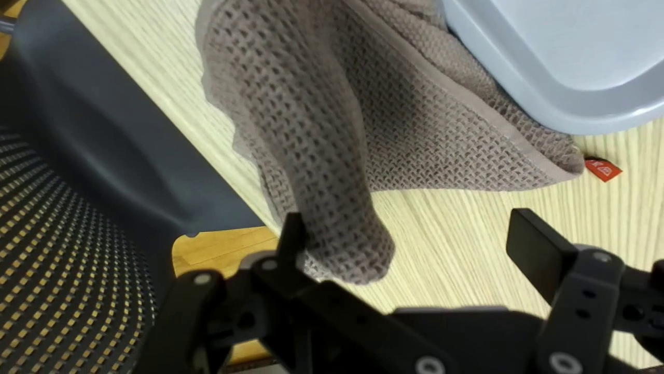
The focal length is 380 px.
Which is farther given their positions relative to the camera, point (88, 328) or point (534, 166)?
point (88, 328)

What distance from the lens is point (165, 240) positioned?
64.0 centimetres

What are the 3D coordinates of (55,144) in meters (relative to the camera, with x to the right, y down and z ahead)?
(-0.399, -0.054, 0.539)

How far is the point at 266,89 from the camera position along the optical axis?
125 millimetres

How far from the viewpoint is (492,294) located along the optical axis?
1.109 ft

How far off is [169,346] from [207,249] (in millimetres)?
1375

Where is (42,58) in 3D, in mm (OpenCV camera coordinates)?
(-379, -161, 491)

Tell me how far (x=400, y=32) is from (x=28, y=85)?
549 mm

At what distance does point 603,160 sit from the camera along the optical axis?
242 millimetres

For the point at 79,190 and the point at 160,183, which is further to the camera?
the point at 160,183

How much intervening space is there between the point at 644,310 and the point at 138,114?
600 millimetres

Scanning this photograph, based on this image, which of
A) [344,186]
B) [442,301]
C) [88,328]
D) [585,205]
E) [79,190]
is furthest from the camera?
[79,190]

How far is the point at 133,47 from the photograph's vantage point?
0.198m

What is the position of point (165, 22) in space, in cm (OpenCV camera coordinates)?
(-8.5, -8.0, 19.0)

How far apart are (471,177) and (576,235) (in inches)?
5.25

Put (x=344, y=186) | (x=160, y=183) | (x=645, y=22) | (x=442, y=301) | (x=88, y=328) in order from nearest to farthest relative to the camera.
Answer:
(x=344, y=186)
(x=645, y=22)
(x=442, y=301)
(x=88, y=328)
(x=160, y=183)

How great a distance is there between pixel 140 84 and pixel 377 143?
136 millimetres

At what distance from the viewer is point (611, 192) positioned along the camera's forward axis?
26.3 centimetres

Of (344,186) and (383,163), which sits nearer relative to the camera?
(344,186)

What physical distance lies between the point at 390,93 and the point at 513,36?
68mm

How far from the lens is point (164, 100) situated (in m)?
0.217

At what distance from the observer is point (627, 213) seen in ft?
0.904

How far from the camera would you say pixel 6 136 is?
474 mm
